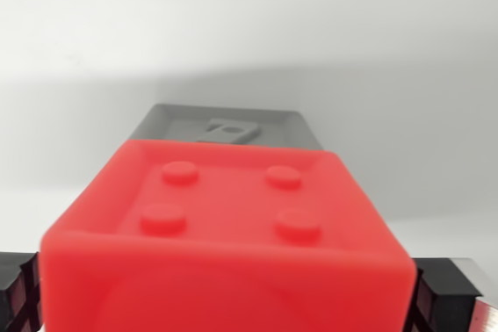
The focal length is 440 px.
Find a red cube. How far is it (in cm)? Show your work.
Location: (203, 251)
Edges: (41, 249), (403, 249)
Size in the image = 403 - 41 = 362 px
Physical size ≈ 5.3 cm
Distance = focal length · physical size / size in the image = 440 · 5.3 / 362 = 6.4 cm
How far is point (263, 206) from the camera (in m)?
0.083
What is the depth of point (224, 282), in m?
0.068
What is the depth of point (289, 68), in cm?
16.3
